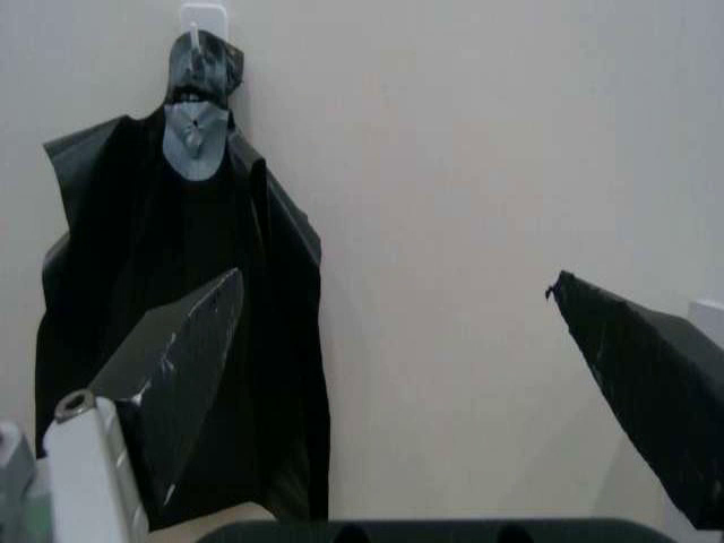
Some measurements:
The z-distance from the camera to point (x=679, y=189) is 458 mm.
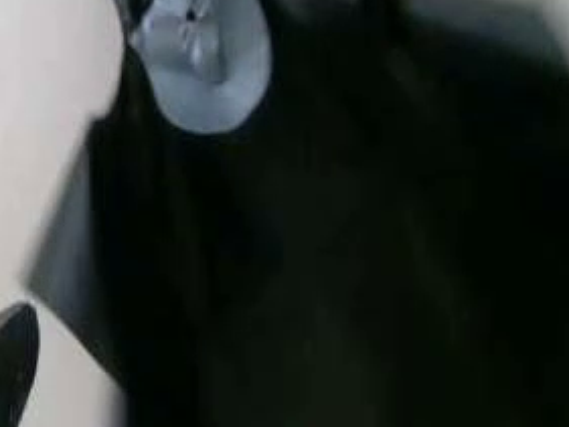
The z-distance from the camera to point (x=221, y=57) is 308 mm.
